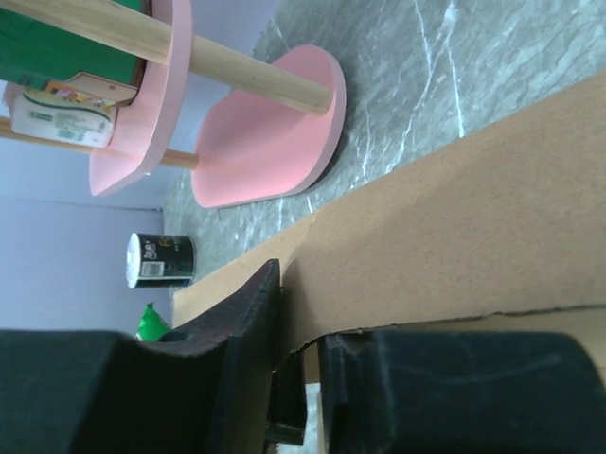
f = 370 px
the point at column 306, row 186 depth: 43cm
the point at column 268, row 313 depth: 11cm
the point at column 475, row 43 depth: 29cm
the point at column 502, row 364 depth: 3cm
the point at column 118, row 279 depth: 80cm
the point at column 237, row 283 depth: 19cm
